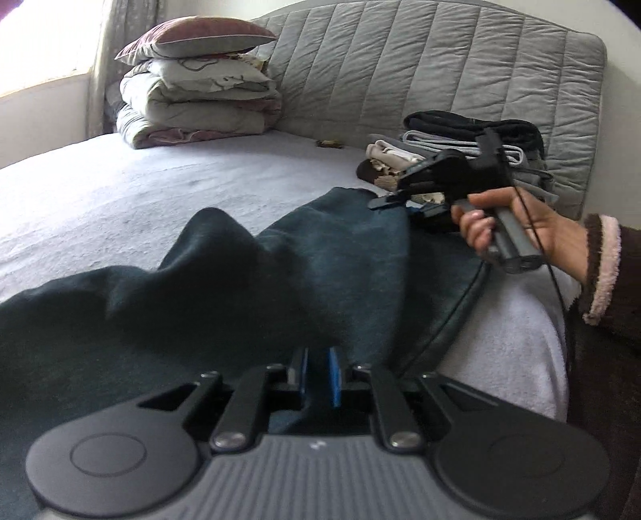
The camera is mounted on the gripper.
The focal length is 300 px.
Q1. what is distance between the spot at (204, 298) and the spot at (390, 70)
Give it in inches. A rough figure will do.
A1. Just about 35 in.

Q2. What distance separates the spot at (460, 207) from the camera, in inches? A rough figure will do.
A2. Roughly 11 in from the viewpoint.

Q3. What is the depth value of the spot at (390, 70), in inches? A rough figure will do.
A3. The camera is 28 in from the spot at (390, 70).

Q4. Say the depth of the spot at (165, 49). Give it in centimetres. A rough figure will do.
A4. The spot at (165, 49) sits about 55 cm away.

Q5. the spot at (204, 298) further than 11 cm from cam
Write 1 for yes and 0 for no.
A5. 1

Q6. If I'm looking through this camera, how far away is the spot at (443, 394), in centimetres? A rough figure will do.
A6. It's roughly 8 cm from the lens.

